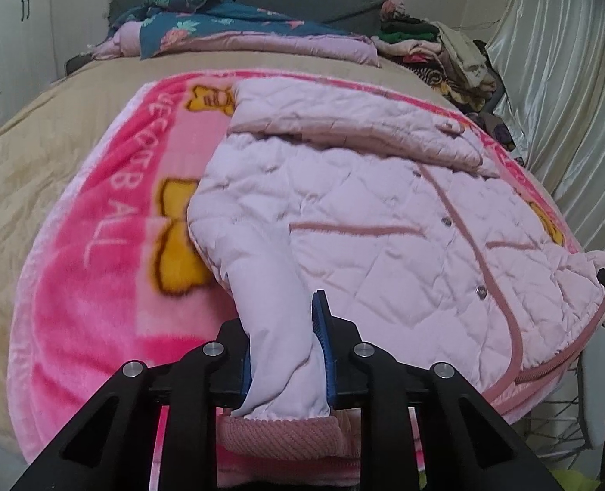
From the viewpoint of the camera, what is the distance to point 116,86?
1.865ft

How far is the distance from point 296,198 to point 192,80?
1.642 ft

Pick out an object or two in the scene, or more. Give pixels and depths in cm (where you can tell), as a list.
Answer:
- pale pink quilted jacket [374, 229]: 24.7 cm
- beige bed [8, 177]
- pink cartoon blanket [85, 272]: 18.4 cm
- ribbed hem [283, 440]: 5.7 cm
- blue floral quilt [219, 18]: 92.5 cm

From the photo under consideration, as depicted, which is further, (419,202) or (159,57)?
(159,57)

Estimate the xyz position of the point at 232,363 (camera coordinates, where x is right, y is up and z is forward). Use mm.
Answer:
(-21, -36, 72)

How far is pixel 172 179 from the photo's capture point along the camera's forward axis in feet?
0.937

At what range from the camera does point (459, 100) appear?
1491 millimetres

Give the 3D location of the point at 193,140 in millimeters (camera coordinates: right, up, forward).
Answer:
(-166, 160, 358)

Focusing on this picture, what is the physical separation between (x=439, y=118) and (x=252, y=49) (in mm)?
995

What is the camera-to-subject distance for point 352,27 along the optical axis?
151.1 centimetres

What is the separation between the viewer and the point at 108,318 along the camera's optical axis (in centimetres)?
16.8

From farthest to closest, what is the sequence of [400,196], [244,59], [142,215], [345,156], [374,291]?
[244,59] > [345,156] > [400,196] > [142,215] > [374,291]

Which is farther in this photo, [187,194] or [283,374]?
[187,194]

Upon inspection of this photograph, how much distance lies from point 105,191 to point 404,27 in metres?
2.053

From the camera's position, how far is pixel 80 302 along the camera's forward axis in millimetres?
168

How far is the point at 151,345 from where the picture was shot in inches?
6.54

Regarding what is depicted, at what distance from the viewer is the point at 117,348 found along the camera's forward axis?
15.7 centimetres

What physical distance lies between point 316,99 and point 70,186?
39.0 cm
